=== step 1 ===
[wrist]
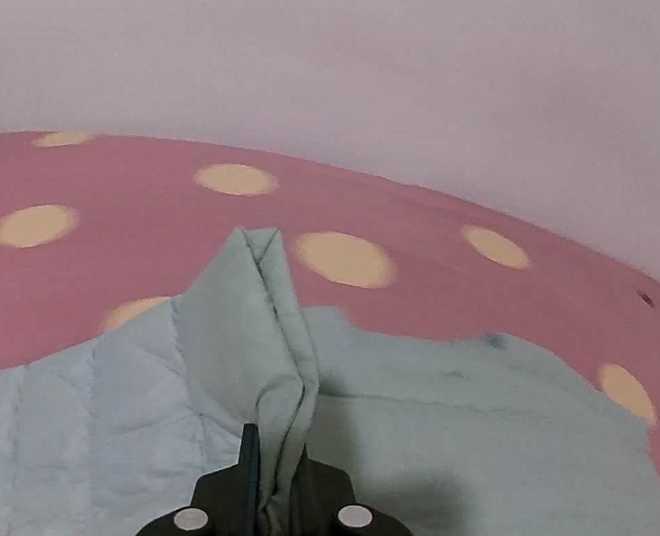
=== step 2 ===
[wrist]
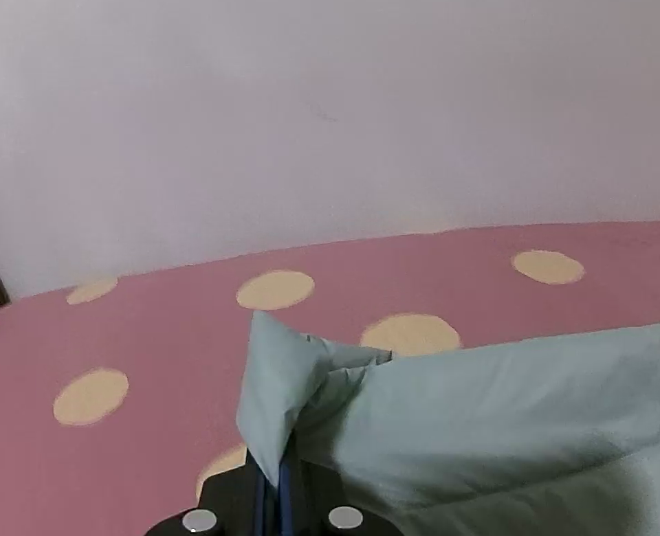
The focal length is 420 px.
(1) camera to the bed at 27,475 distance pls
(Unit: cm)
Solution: 30.8 cm
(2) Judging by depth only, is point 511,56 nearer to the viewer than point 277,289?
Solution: no
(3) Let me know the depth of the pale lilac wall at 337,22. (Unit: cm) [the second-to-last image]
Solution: 70.1 cm
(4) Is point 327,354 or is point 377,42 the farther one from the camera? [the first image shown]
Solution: point 377,42
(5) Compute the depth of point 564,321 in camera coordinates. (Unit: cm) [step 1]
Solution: 53.4 cm
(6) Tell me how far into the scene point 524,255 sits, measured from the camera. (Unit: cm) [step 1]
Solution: 66.3 cm
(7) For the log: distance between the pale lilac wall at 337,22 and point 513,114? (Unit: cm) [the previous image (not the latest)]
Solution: 38.2 cm
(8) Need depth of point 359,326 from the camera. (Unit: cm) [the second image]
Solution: 48.4 cm
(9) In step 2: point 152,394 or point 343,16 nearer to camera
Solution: point 152,394
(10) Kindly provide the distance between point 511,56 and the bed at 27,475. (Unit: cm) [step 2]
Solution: 97.6 cm
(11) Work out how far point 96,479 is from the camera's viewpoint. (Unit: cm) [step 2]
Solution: 30.6 cm
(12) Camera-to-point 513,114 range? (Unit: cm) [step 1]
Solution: 76.3 cm
